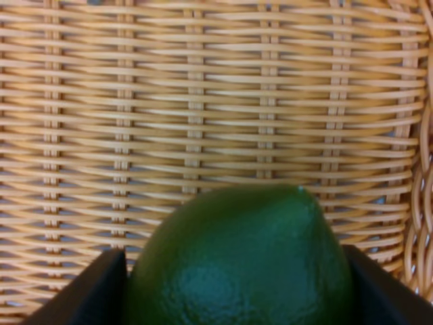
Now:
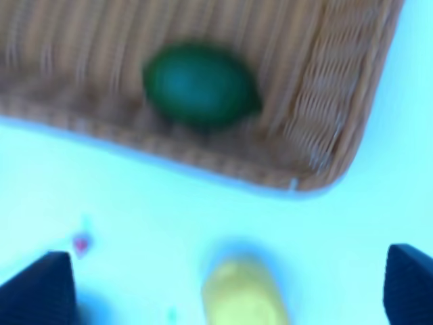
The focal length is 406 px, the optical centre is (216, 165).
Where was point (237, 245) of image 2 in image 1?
out of view
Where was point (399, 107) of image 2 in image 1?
out of view
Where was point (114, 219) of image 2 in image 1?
out of view
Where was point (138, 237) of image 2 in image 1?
out of view
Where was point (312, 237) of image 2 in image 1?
out of view
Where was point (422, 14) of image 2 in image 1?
out of view
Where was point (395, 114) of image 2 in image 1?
out of view
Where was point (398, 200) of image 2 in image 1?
out of view
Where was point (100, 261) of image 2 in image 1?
out of view
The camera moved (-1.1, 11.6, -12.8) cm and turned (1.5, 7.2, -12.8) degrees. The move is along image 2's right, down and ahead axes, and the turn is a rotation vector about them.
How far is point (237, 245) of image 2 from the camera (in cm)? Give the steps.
Match in image 1: out of view, so can't triangulate
Depth by eye ≈ 33.5 cm
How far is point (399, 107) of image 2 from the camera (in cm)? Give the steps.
Match in image 1: out of view, so can't triangulate
Depth by eye ≈ 34.2 cm
